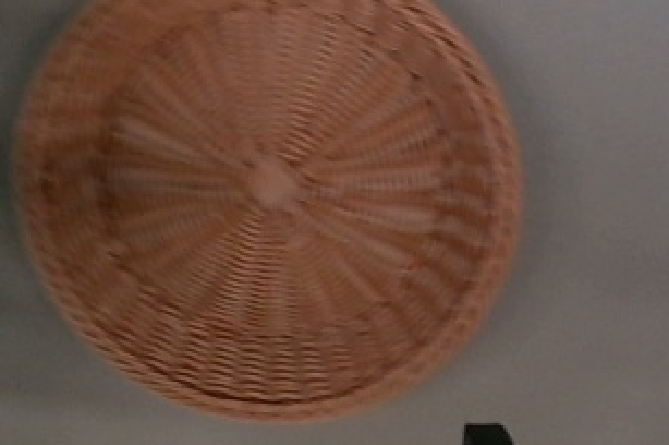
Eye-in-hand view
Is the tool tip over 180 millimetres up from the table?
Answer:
yep
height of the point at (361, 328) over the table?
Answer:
23 millimetres
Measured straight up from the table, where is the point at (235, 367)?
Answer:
35 millimetres
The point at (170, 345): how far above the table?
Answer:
36 millimetres
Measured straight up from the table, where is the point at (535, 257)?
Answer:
0 millimetres
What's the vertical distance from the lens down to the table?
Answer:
516 millimetres
